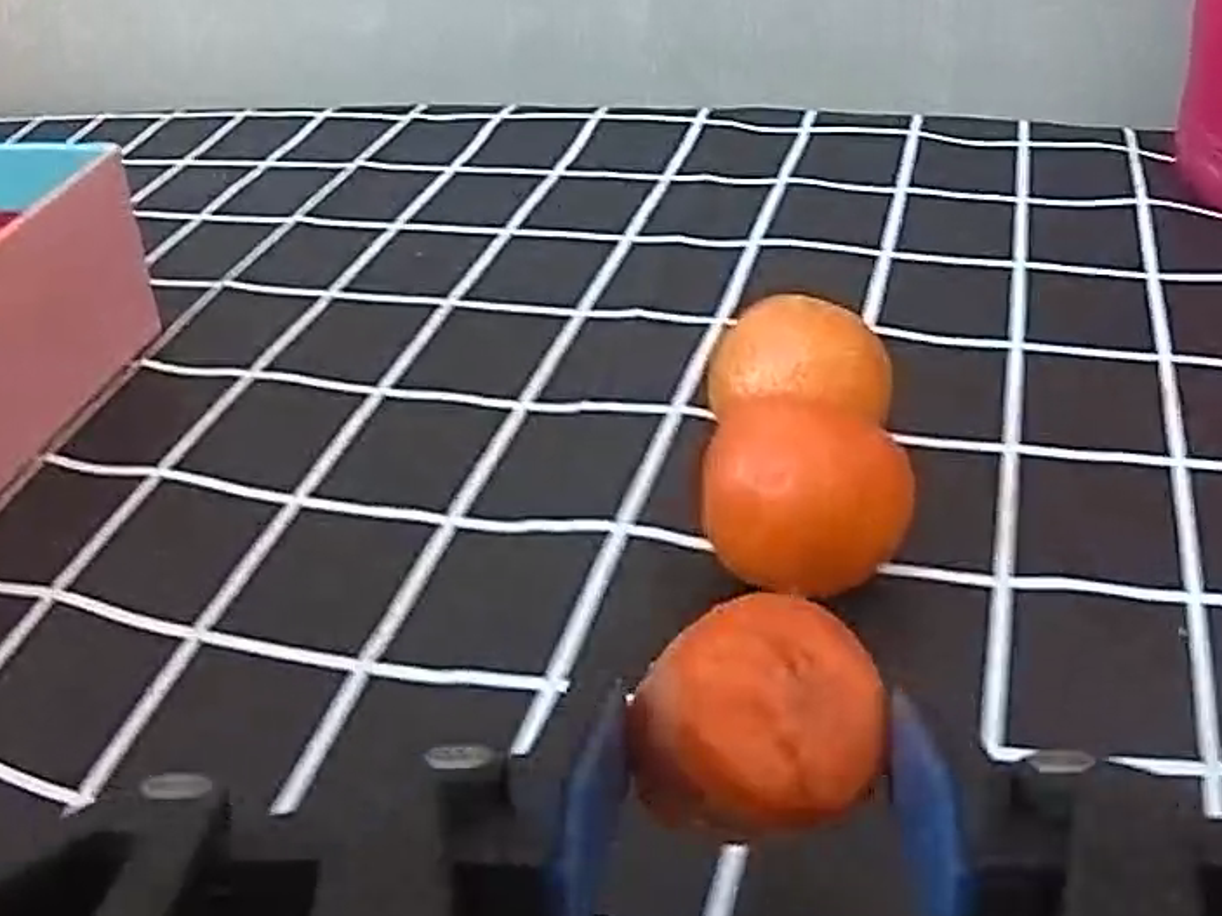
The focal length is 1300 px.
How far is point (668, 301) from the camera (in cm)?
34.5
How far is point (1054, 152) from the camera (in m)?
0.431
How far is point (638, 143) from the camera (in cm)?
44.4
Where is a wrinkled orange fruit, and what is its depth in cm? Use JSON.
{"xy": [784, 351], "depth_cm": 26.0}
